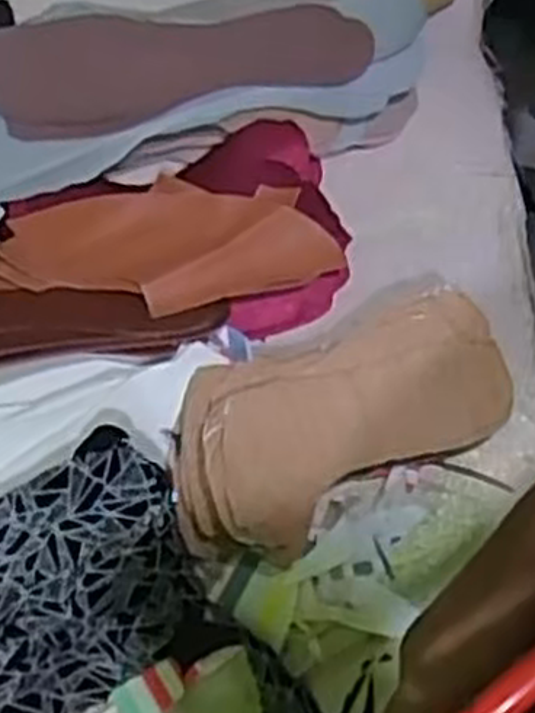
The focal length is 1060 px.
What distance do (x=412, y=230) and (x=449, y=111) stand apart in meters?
0.09

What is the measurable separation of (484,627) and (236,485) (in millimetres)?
248

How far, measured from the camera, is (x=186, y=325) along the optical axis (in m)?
0.63

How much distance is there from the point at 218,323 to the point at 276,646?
0.18 meters

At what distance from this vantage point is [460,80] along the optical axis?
70.1cm

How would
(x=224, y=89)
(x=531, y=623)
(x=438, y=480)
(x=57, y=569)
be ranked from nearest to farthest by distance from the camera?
(x=531, y=623)
(x=57, y=569)
(x=438, y=480)
(x=224, y=89)

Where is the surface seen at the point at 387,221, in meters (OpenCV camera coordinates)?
(0.077, -0.087, 0.674)

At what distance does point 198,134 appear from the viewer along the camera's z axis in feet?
2.24

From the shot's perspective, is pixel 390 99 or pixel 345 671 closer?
pixel 345 671

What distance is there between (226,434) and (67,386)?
10.4 cm

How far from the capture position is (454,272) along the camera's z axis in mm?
663

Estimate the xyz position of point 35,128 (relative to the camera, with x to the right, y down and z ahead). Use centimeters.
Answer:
(-15.0, -14.7, 67.4)

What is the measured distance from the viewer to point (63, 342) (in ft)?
2.01

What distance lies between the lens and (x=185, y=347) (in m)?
0.61

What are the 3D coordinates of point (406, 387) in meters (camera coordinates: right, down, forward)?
(0.076, 0.016, 0.586)

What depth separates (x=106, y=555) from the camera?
553 mm

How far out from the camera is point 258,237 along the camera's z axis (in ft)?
2.10

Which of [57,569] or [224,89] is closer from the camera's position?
[57,569]

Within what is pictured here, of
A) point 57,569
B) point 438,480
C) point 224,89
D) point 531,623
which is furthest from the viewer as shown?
point 224,89

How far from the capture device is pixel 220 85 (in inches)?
27.30

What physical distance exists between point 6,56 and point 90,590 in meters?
0.34

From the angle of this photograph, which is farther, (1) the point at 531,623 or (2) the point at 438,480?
(2) the point at 438,480

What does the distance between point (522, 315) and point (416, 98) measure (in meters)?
0.17
